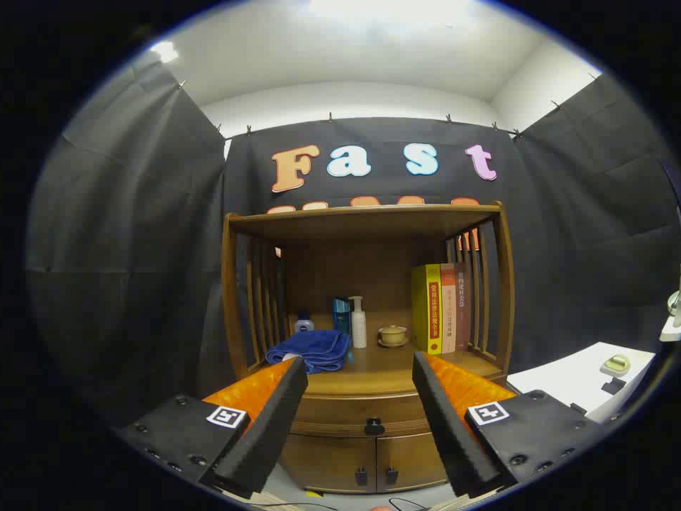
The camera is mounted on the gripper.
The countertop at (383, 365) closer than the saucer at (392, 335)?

yes

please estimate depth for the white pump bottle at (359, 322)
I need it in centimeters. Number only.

66.6

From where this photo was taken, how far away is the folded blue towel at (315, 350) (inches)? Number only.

19.9

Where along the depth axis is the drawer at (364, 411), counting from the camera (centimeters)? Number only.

33.9

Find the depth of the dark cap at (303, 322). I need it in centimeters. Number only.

68.3

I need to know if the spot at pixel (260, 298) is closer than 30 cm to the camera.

no

